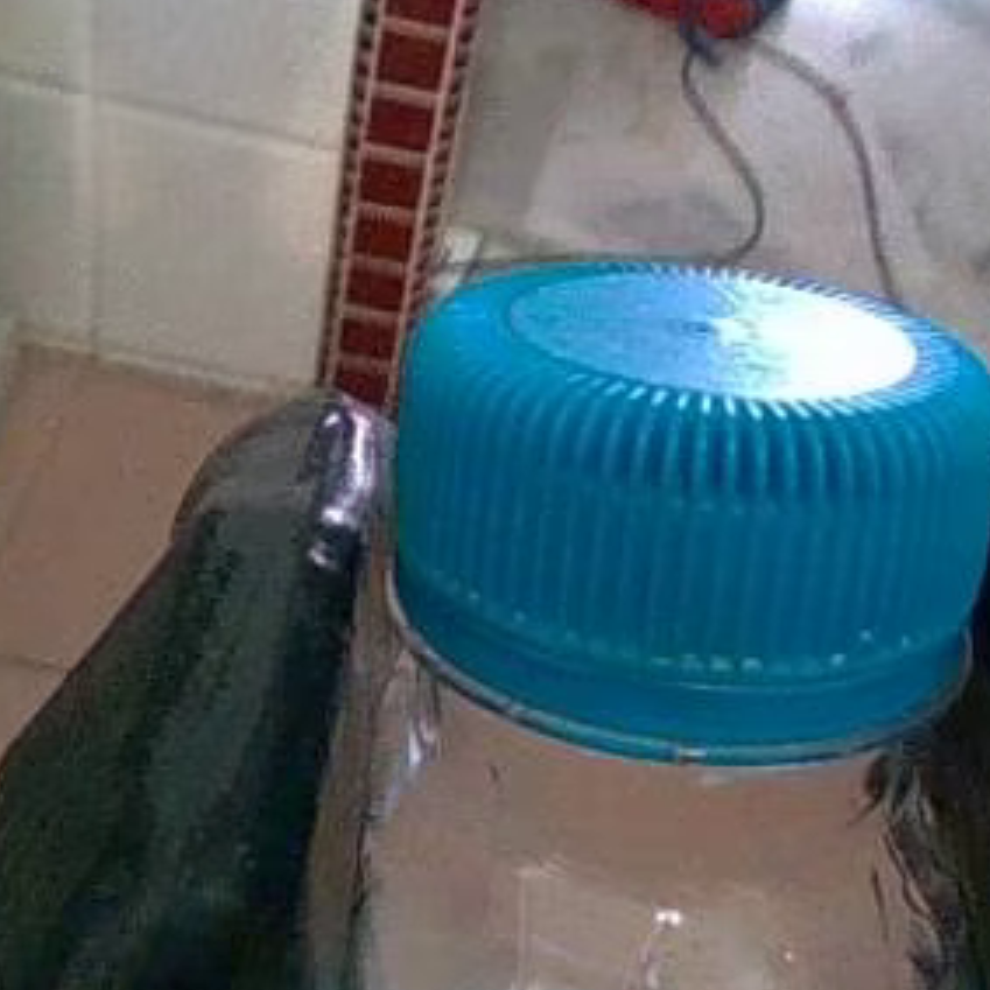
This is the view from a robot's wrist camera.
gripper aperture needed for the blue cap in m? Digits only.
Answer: 0.029
